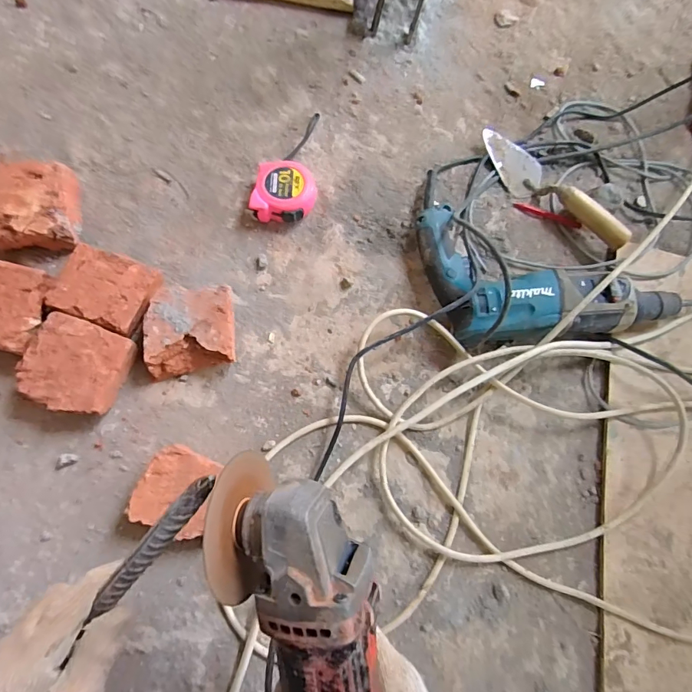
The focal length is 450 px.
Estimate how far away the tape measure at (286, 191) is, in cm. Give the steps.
Edge pixels: (249, 196), (317, 196)
Actual size ≈ 10.1 cm
Size in the image = 317 - 249 = 68 px
Depth = focal length × actual size / size in the image = 450 × 10.1 / 68 = 66.8 cm
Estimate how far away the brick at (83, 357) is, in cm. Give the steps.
Edge pixels: (27, 348), (121, 387)
Actual size ≈ 12.7 cm
Size in the image = √((121 - 27)² + (387 - 348)²) = 102 px
Depth = focal length × actual size / size in the image = 450 × 12.7 / 102 = 56.0 cm
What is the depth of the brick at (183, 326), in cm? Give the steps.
Edge pixels: (177, 285), (177, 377)
Actual size ≈ 12.2 cm
Size in the image = 377 - 285 = 92 px
Depth = focal length × actual size / size in the image = 450 × 12.2 / 92 = 59.7 cm
